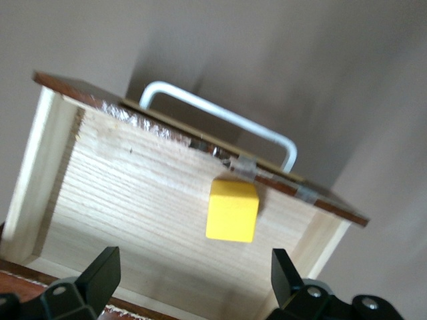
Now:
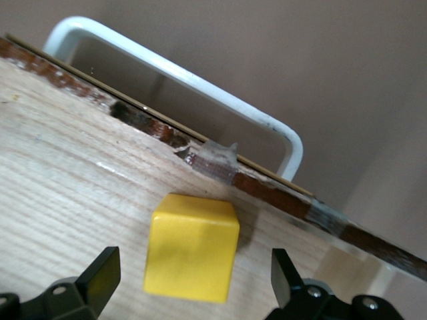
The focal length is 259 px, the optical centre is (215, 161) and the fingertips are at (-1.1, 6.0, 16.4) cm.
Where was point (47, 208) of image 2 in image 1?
[140, 192]
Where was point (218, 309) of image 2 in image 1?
[247, 248]
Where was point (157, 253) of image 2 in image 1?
[213, 216]
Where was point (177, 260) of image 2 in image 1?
[224, 220]
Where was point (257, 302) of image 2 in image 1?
[271, 243]
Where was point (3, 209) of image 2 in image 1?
[114, 194]
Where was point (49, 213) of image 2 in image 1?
[141, 195]
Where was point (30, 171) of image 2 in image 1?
[128, 170]
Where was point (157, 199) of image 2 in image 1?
[206, 183]
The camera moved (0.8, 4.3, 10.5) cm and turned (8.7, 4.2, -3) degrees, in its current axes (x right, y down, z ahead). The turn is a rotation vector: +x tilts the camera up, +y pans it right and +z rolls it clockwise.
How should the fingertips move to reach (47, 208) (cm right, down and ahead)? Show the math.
Match in image 1: (140, 192)
Lens distortion: small
Without the rotation = (140, 192) rotated by (-8.7, -4.2, 3) degrees = (114, 229)
Parallax in x = 114 - 47 = 67 px
Pixels from centre = 114 - 215 = -101 px
Depth = (focal length * move right - pixels from centre * move ahead) / parallax = (259 * 0.8 - (-101) * 10.5) / 67 = (207.2 - (-1060.5)) / 67 = 1267.7 / 67 = 18.9 cm
Right of the camera = (x - centre x) * depth / focal length = (47 - 215) * 18.9 / 259 = -12.3 cm
Down from the camera = (y - centre y) * depth / focal length = (208 - 161) * 18.9 / 259 = 3.4 cm
Offset = (right, down, depth) - fingertips = (-12.3, 3.4, 18.9) - (-1.1, 6.0, 16.4) = (-11.2, -2.6, 2.5) cm
Between the fingers? no
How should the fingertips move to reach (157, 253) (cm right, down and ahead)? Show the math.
Match in image 1: (213, 216)
Lens distortion: small
Without the rotation = (213, 216) rotated by (-8.7, -4.2, 3) degrees = (189, 258)
Parallax in x = 189 - 157 = 32 px
Pixels from centre = 189 - 215 = -26 px
Depth = (focal length * move right - pixels from centre * move ahead) / parallax = (259 * 0.8 - (-26) * 10.5) / 32 = (207.2 - (-273)) / 32 = 480.2 / 32 = 15.0 cm
Right of the camera = (x - centre x) * depth / focal length = (157 - 215) * 15.0 / 259 = -3.4 cm
Down from the camera = (y - centre y) * depth / focal length = (253 - 161) * 15.0 / 259 = 5.3 cm
Offset = (right, down, depth) - fingertips = (-3.4, 5.3, 15.0) - (-1.1, 6.0, 16.4) = (-2.3, -0.7, -1.4) cm
Between the fingers? maybe
